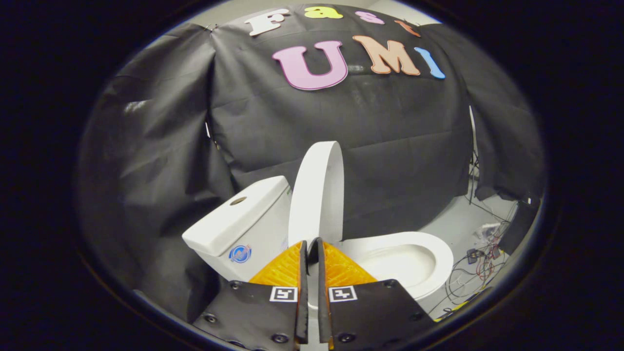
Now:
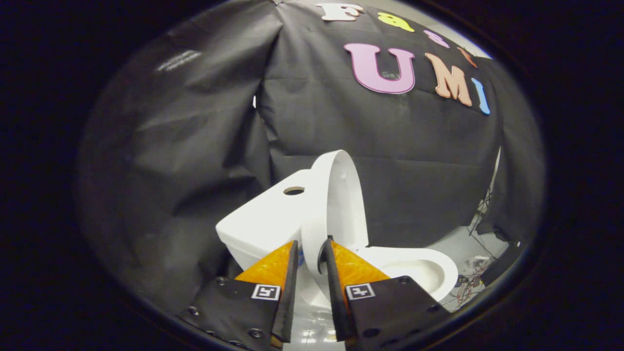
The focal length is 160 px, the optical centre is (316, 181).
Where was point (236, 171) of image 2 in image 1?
[201, 195]
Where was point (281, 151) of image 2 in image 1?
[240, 170]
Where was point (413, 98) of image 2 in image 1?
[351, 84]
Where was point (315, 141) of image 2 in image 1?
[267, 153]
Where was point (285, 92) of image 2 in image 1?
[231, 116]
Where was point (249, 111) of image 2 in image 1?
[202, 142]
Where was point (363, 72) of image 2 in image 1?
[295, 76]
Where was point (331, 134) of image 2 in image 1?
[281, 143]
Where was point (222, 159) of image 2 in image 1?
[184, 188]
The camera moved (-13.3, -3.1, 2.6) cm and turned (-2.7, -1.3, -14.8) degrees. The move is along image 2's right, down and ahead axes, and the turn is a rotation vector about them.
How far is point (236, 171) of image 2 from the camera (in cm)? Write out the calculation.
In image 1: (201, 195)
Lens distortion: too large to triangulate
Estimated depth ≈ 38.6 cm
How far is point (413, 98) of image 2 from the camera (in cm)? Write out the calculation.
In image 1: (351, 84)
Lens distortion: too large to triangulate
Estimated depth ≈ 49.3 cm
